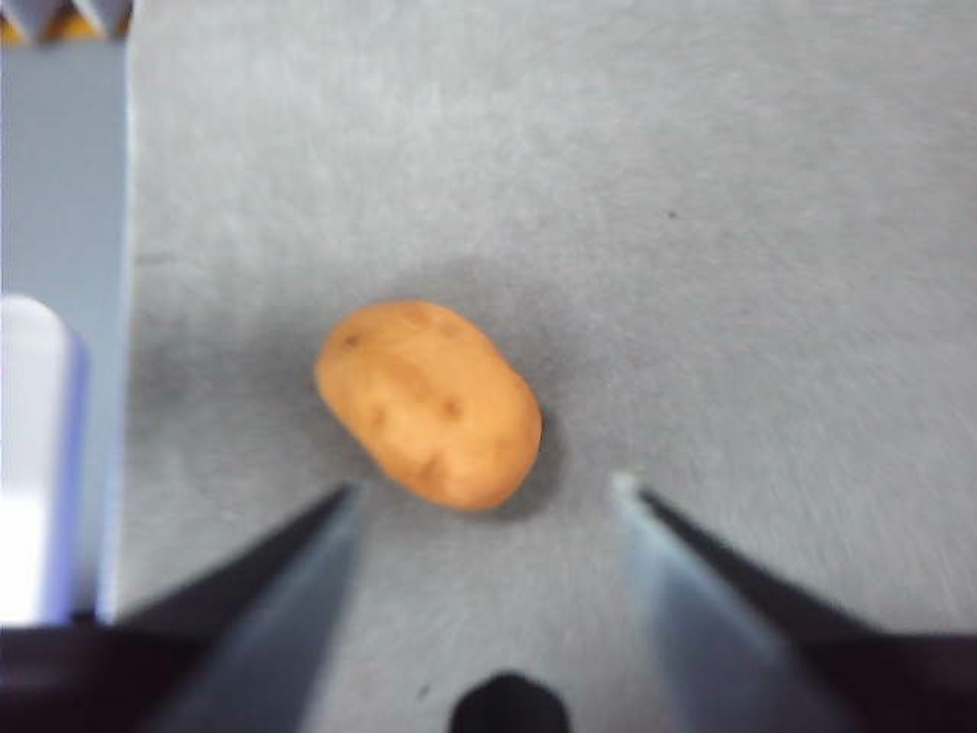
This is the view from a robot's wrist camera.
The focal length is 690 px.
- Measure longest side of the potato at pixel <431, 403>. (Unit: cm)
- About 8.7 cm.
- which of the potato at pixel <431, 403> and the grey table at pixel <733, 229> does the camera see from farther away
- the grey table
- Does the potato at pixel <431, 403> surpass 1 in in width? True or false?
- True
